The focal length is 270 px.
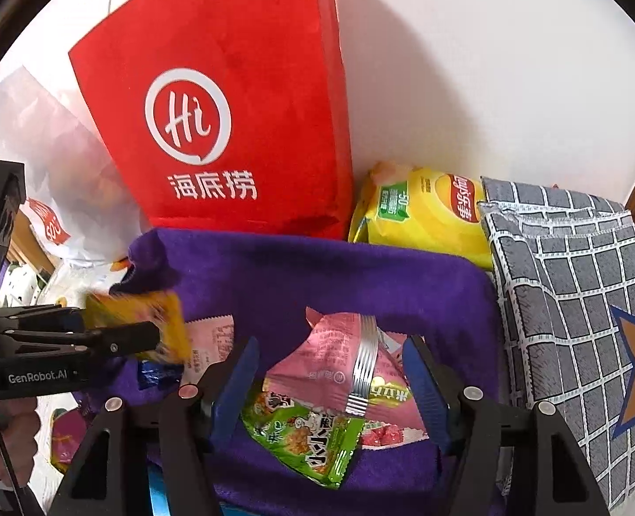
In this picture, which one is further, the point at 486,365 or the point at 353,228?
the point at 353,228

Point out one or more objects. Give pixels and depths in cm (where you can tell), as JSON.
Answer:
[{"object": "towel", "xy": [325, 278], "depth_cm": 23.4}, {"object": "yellow chips bag", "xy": [421, 215], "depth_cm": 22.5}, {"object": "white logo", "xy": [225, 117], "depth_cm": 16.1}, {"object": "grey checked fabric bag", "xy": [567, 278]}, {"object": "pink packet", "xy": [320, 357], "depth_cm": 12.2}, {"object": "green packet", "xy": [307, 436], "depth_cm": 12.3}]

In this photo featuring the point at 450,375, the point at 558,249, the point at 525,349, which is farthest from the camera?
the point at 558,249

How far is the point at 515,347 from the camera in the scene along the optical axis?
6.37 inches

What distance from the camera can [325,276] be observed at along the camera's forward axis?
23.4 centimetres

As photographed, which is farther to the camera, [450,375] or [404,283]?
[404,283]

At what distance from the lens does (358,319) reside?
0.144 meters

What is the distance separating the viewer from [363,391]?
0.110 metres

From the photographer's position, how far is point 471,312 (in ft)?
0.562

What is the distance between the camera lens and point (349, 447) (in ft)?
0.450

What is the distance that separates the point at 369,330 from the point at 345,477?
104mm

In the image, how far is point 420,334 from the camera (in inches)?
7.38

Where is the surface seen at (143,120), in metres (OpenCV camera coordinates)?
(-0.144, -0.114, 0.168)

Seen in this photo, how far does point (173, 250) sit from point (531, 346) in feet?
1.090

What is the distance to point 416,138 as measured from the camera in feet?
0.839

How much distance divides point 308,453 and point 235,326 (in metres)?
0.127

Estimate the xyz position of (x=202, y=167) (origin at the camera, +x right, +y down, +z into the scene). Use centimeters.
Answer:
(-9.4, -7.4, 20.0)

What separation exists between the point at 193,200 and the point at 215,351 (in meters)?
0.138
